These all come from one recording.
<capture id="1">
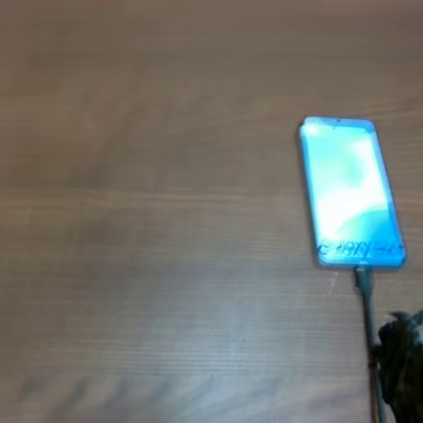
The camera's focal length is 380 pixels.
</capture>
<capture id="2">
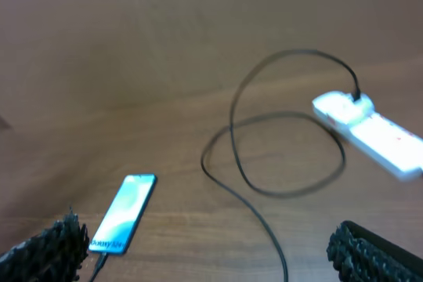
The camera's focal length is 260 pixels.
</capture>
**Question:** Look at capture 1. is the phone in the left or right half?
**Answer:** right

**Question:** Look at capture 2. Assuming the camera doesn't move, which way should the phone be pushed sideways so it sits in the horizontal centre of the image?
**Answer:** right

